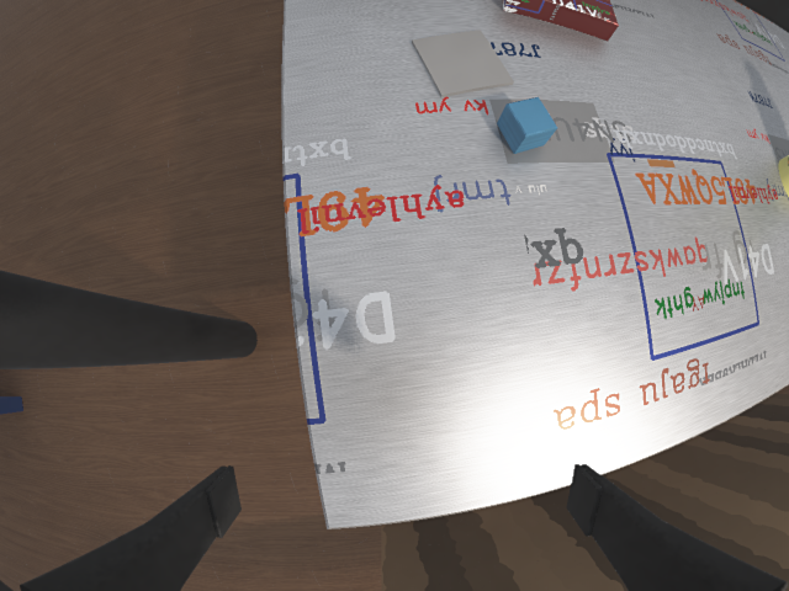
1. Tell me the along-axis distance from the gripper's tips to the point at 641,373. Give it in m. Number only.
0.107
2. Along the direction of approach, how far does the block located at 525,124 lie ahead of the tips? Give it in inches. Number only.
4.1
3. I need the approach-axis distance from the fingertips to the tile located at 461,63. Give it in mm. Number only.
135
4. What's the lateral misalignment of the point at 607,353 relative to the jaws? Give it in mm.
right 124
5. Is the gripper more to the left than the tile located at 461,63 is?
Yes.
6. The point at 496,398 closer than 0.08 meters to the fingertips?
No.
